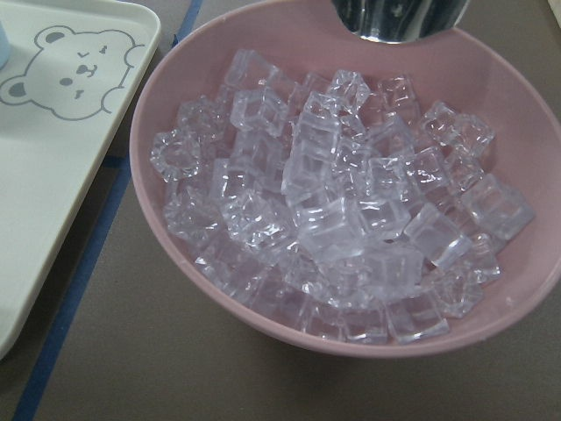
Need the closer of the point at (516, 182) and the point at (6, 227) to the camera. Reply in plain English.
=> I'd say the point at (516, 182).
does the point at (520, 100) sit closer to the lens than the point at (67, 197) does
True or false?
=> True.
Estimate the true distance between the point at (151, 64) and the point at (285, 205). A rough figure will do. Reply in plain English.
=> About 20 centimeters, straight-line.
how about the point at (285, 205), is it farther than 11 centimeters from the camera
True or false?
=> True.
